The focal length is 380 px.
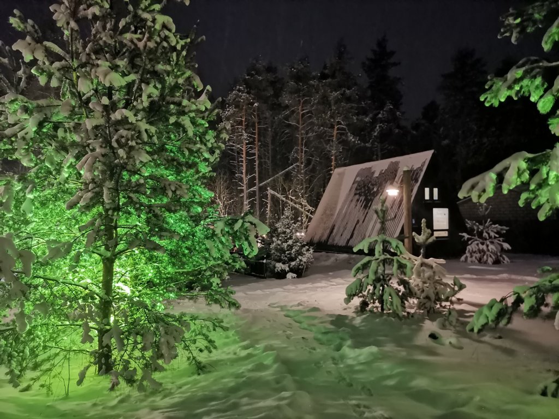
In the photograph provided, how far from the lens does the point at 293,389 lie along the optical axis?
5023 millimetres

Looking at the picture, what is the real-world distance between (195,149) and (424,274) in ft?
18.0

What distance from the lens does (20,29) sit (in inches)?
189

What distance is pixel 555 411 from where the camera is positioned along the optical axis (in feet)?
13.4

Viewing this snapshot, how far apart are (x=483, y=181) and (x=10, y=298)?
179 inches

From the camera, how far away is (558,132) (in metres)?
3.12

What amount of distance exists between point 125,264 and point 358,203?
16.3 meters

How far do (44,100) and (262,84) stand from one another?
32292 millimetres

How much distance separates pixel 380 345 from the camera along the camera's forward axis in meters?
6.75

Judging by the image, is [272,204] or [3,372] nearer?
[3,372]

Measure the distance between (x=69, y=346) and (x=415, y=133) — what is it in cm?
3917

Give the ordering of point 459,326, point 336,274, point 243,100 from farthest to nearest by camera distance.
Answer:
point 243,100 > point 336,274 > point 459,326

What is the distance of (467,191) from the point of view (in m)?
3.44

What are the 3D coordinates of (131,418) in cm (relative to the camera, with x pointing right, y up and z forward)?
(-175, -249, 455)

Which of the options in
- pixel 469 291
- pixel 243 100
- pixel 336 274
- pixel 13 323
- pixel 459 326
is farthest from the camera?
pixel 243 100

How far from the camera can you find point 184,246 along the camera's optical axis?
562 centimetres

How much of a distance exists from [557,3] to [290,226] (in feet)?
41.2

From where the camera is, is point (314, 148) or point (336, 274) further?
point (314, 148)

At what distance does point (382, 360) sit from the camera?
19.5 feet

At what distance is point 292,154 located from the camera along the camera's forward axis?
3347 cm

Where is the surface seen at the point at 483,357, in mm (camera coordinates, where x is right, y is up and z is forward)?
(3190, -2310, 5996)

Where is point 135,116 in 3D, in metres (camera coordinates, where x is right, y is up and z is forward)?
(-1.98, 1.28, 5.27)
